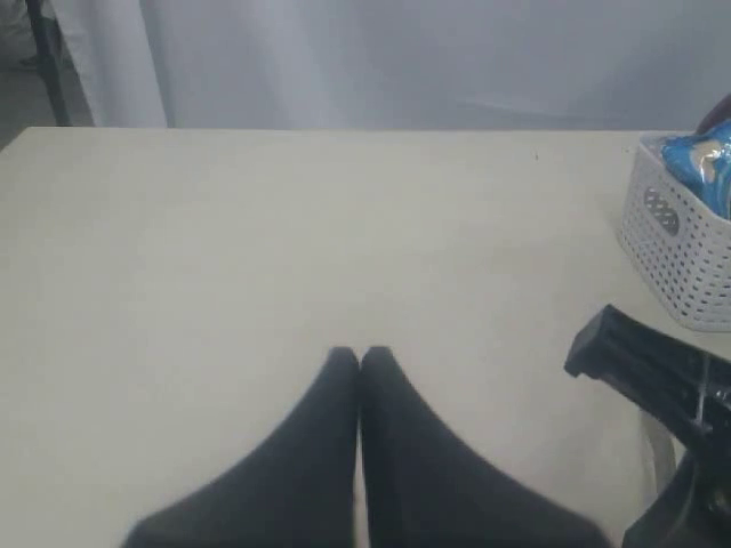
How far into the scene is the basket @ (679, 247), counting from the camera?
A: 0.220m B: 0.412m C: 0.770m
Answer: B
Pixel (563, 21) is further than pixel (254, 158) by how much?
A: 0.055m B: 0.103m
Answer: B
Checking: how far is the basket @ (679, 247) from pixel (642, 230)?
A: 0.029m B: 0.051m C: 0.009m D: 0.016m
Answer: B
